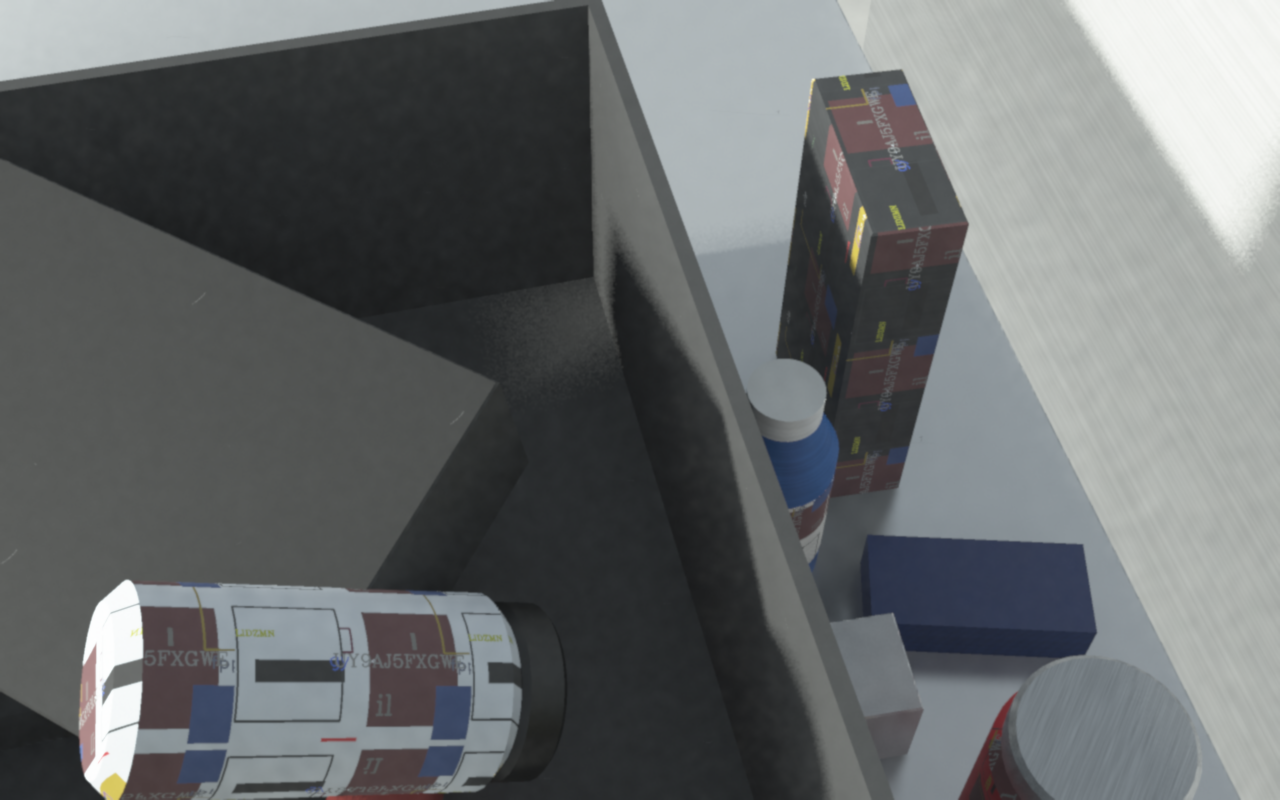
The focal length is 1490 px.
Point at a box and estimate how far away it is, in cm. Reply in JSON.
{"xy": [869, 268], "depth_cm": 54.7}
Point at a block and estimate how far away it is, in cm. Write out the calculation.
Location: (981, 595)
Opposite edges: (862, 591), (1092, 602)
Size in the image = √((1092 - 862)² + (602 - 591)²) = 230 px
True size ≈ 9.5 cm
Distance from the camera = focal length × true size / size in the image = 1490 × 9.5 / 230 = 61.5 cm
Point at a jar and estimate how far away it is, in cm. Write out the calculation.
Location: (315, 692)
Opposite edges: (81, 689), (566, 689)
Size in the image = 566 - 81 = 485 px
True size ≈ 13.8 cm
Distance from the camera = focal length × true size / size in the image = 1490 × 13.8 / 485 = 42.4 cm
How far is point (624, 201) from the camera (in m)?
0.62
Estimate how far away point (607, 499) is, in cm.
66.5
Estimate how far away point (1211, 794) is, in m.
0.59
